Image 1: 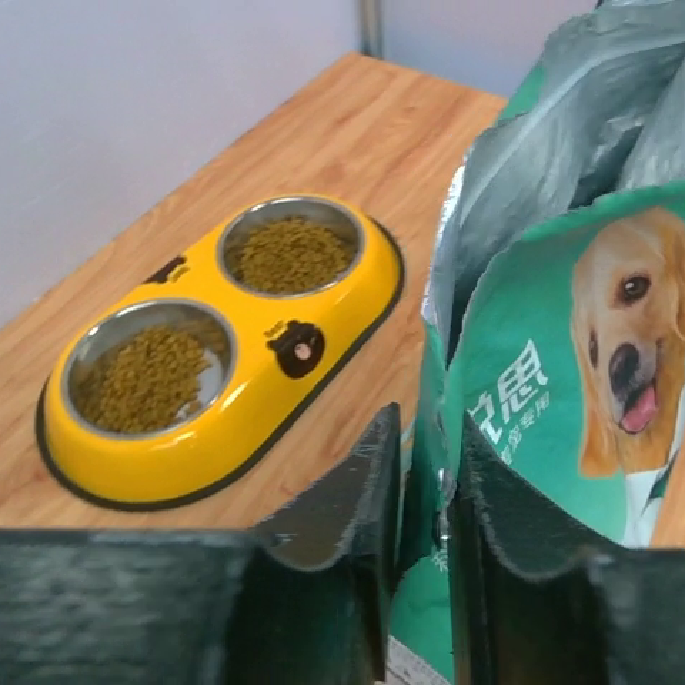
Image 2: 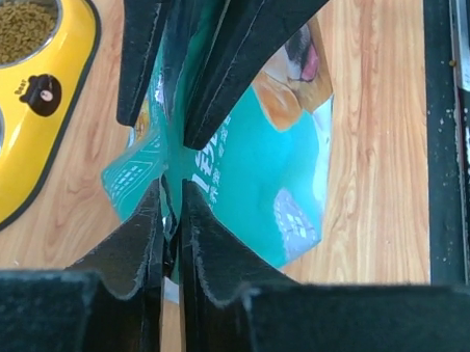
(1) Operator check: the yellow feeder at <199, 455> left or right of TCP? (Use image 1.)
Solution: left
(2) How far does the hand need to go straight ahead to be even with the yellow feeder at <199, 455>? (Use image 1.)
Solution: ~15.1 cm
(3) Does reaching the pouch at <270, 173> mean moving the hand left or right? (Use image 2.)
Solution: right
